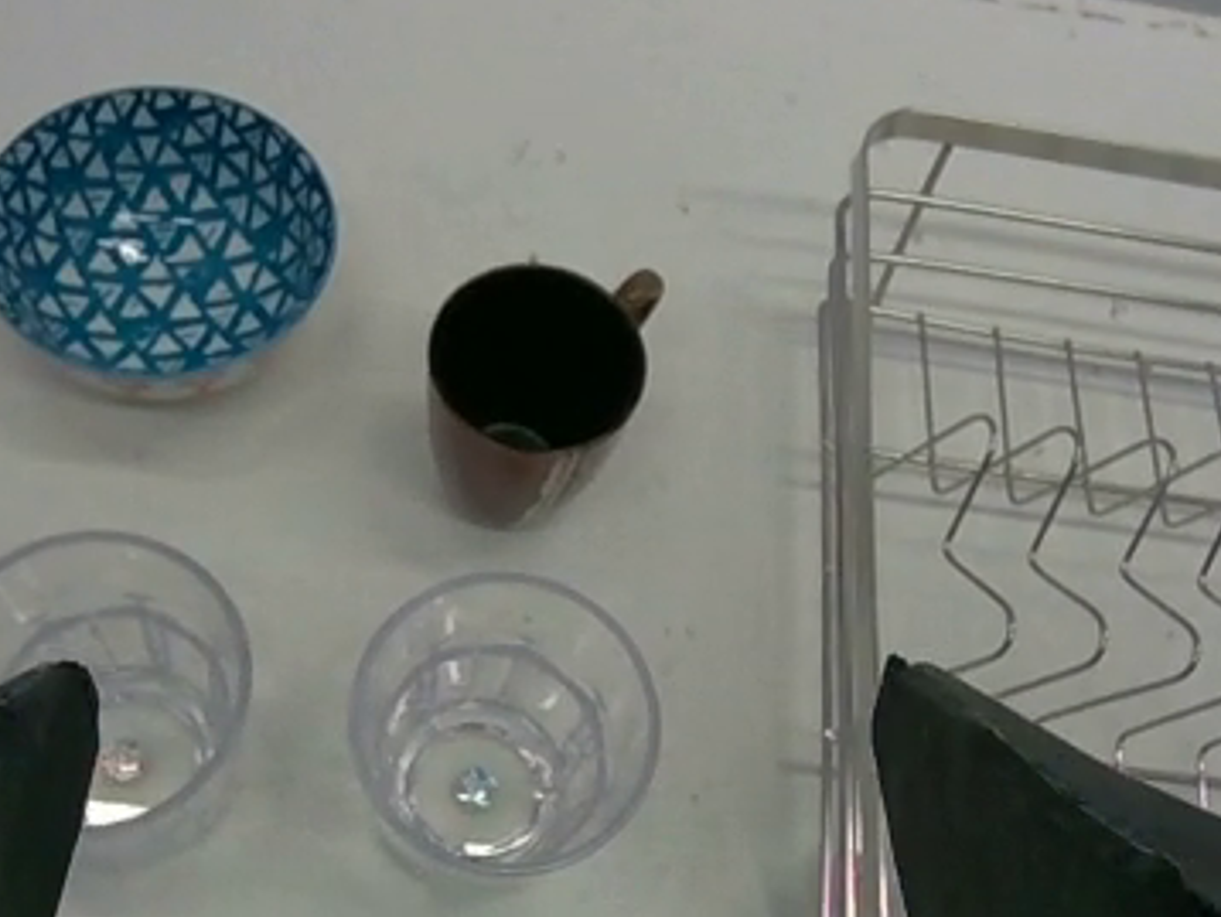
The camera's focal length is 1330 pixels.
What is the distance between the blue-patterned bowl at (x=151, y=226) and the rack at (x=1202, y=448), measured point to point? [inches] Return JSON. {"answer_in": 16.4}
Any idea how wide the blue-patterned bowl is? [inches] Return JSON. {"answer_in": 4.2}
What would you say the width of the dark brown mug is? [inches] Return JSON. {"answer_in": 2.6}
The rack and the dark brown mug: which is further from the camera? Return JSON. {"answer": "rack"}
What is the depth value of the blue-patterned bowl? [inches] Return JSON. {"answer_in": 19.1}
